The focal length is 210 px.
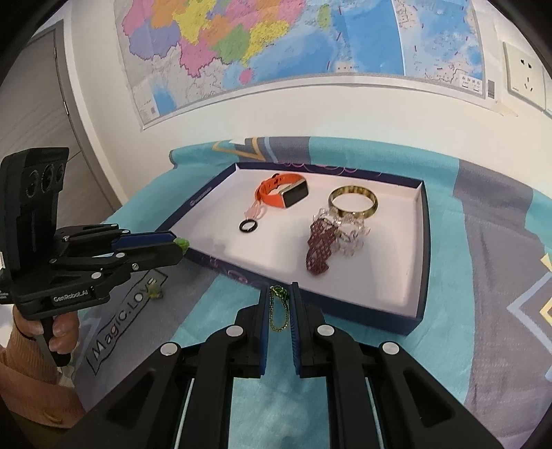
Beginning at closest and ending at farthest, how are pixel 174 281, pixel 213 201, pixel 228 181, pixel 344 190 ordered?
pixel 174 281 < pixel 344 190 < pixel 213 201 < pixel 228 181

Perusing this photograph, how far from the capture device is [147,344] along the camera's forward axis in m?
0.16

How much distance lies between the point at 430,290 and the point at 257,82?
0.41m

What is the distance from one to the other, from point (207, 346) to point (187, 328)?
0.13 m

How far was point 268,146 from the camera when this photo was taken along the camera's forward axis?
376mm

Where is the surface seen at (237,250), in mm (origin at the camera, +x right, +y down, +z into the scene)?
(-45, 14, 231)

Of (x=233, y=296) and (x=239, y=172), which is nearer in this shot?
(x=233, y=296)

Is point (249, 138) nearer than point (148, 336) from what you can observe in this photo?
No

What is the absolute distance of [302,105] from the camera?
0.31m

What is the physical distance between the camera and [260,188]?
0.28 m

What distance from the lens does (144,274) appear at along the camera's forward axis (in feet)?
0.77

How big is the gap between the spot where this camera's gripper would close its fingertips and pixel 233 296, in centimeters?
7.6

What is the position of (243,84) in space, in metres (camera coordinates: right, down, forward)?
(-0.066, -0.295, 0.324)

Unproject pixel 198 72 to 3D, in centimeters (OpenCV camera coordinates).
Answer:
(-17.6, -36.7, 33.7)

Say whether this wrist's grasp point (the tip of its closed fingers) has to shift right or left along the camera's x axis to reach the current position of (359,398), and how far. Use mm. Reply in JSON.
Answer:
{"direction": "right", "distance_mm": 23}

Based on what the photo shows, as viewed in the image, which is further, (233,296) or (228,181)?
(228,181)

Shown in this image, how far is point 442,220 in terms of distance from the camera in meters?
0.20

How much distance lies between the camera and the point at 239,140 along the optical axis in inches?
16.08

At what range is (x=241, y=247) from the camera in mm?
233

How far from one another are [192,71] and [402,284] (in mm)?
547

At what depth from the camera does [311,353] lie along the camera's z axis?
0.07 m

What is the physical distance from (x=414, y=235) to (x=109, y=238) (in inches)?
11.85

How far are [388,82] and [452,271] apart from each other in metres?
0.26

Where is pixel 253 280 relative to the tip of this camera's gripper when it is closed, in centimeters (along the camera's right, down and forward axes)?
(-2.2, 0.0, 5.0)

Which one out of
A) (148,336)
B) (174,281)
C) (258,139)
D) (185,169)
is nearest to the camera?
(148,336)

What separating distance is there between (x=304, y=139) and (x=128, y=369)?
0.41 m

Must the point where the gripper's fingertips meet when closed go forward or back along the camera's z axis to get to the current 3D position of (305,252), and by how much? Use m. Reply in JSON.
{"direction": "forward", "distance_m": 0.080}
